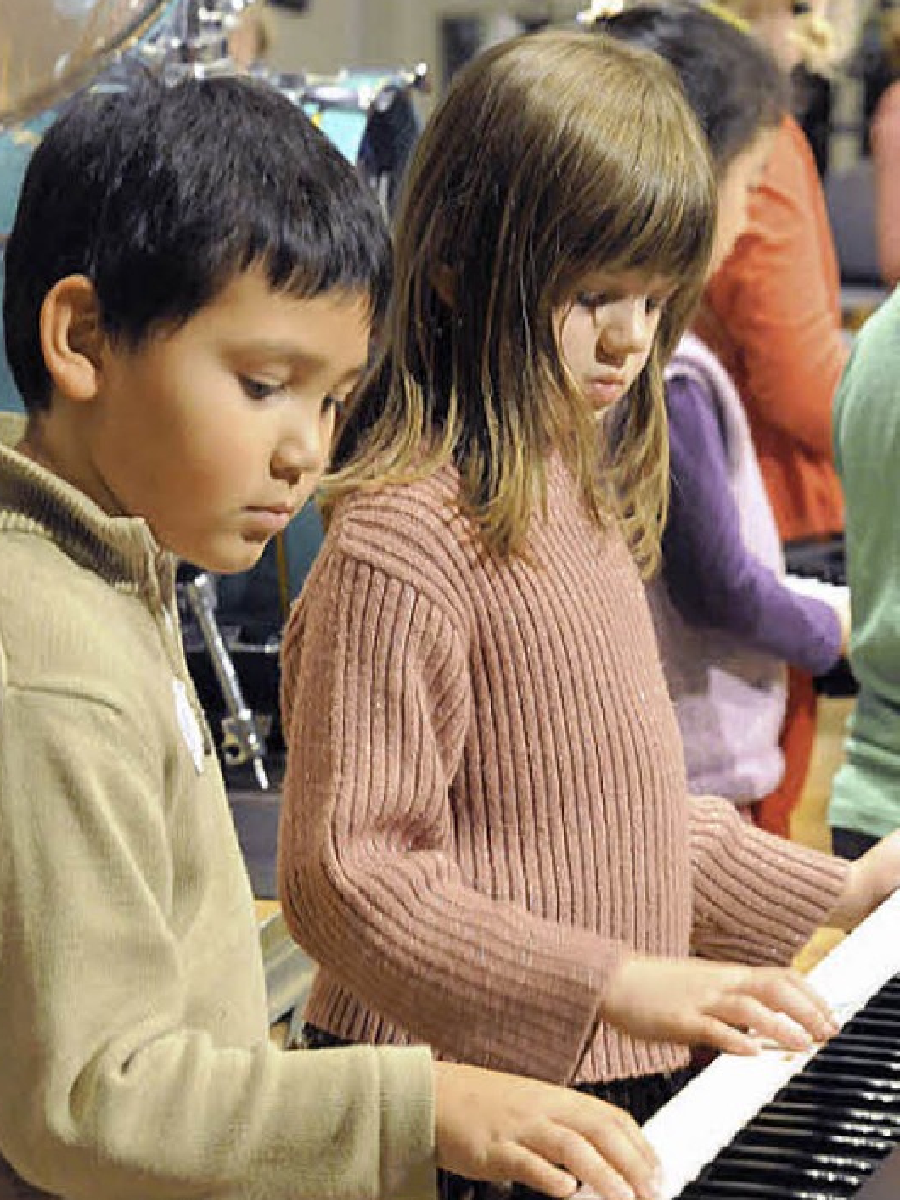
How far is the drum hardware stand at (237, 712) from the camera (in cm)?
355.0
